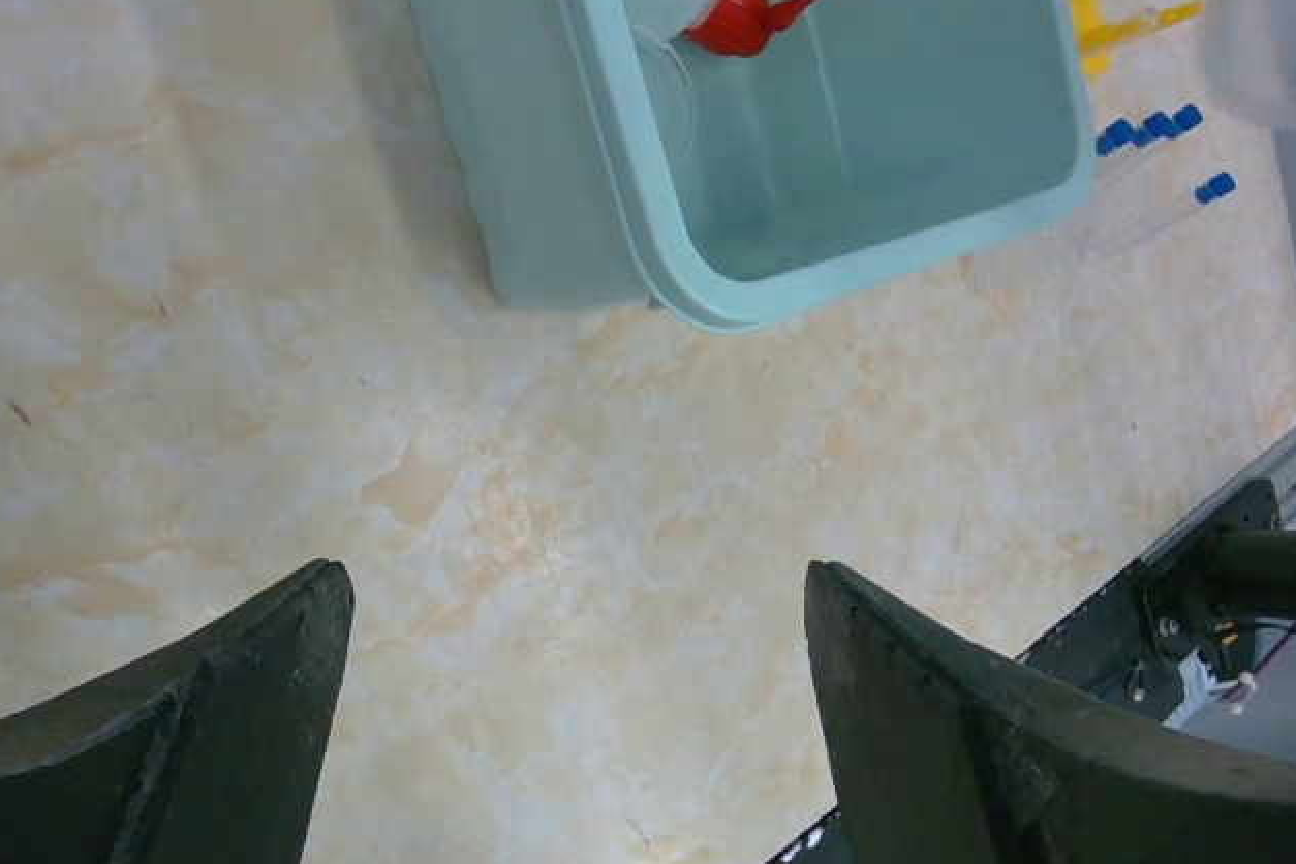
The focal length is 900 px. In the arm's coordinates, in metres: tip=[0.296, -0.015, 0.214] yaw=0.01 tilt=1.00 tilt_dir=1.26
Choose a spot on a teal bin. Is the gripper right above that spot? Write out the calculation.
Teal bin: at (732, 187)
Spot straight below the gripper: (329, 547)
Offset right in the image ≈ 0.186 m
Offset up in the image ≈ 0.170 m
Image right, in the arm's axes = (cos(yaw), sin(yaw)) = (cos(0.01), sin(0.01)) = (1.000, 0.010)
Image up, in the arm's axes = (-sin(yaw), cos(yaw)) = (-0.010, 1.000)
Move = offset right · image right + offset up · image up = 0.186 · (1.000, 0.010) + 0.170 · (-0.010, 1.000) = (0.184, 0.172) m
Goal = tip + move = (0.296, -0.015) + (0.184, 0.172) = (0.480, 0.157) m
Length of the move = √(0.184² + 0.172²) = 0.252 m
Lined up (within 0.02 m)? 0.252 ≥ 0.02, so no
